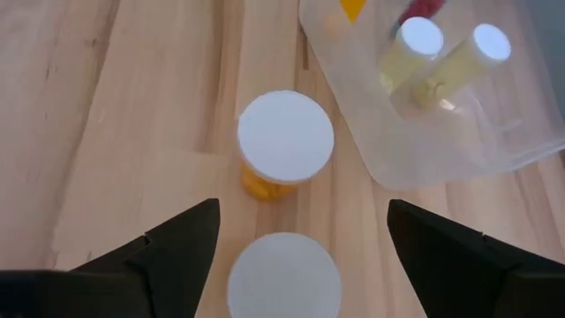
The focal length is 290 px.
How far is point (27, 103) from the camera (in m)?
0.180
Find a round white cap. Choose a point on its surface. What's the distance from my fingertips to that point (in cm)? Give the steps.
Where the fingertips would meet: pixel (308, 209), depth ≈ 10.9 cm
Round white cap: pixel (420, 34), depth ≈ 16.6 cm
Forward = object depth - fingertip depth = 16.6 - 10.9 = 5.7 cm
Right of the fingertips ≈ 7.1 cm
Down from the fingertips ≈ -9.2 cm
Straight-line distance = √(forward² + right² + down²) = √(5.7² + 7.1² + (-9.2)²) = 12.9 cm
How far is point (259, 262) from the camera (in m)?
0.111
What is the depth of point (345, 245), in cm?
18.6
